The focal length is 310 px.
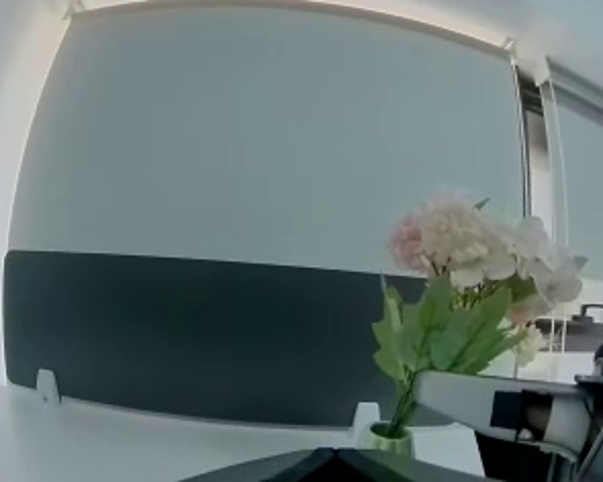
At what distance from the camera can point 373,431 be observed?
187mm

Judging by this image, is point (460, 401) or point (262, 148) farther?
point (262, 148)

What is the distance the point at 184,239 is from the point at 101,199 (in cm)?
21.9

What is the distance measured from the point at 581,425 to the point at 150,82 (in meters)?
0.880

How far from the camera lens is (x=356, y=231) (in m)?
0.619

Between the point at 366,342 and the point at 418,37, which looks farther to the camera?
the point at 418,37

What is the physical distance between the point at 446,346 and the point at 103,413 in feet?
1.643

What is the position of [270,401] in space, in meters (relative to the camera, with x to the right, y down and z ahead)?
(-0.049, 0.231, 0.409)

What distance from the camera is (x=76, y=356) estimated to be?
414 millimetres

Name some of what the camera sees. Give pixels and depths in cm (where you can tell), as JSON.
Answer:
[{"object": "flowers", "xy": [477, 246]}, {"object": "small green vase", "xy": [393, 436], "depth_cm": 17.9}]

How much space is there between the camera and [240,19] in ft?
2.336

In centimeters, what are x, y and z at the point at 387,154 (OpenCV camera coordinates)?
(18.1, -19.1, 65.3)

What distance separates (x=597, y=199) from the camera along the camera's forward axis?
2.329ft

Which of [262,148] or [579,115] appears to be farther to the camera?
[579,115]

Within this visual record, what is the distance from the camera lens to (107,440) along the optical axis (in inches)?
12.64

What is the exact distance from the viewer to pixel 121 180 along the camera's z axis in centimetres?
63.0

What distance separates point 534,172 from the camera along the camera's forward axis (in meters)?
0.795

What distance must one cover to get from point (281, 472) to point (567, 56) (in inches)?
47.92
